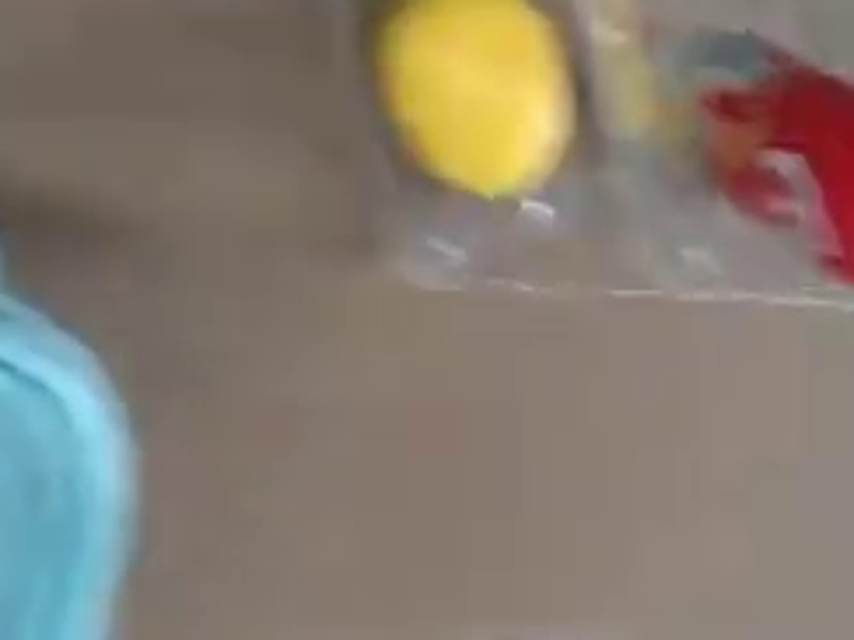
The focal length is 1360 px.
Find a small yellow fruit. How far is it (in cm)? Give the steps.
Pixel: (474, 78)
Edge pixels: (377, 49), (577, 124)
Span in pixels = √((577 - 377)² + (124 - 49)²) = 214 px
True span ≈ 7.9 cm
Distance = focal length · true span / span in pixels = 1360 · 7.9 / 214 = 50.2 cm
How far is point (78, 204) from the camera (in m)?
0.524
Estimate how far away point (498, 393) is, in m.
0.591
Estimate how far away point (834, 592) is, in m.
0.671
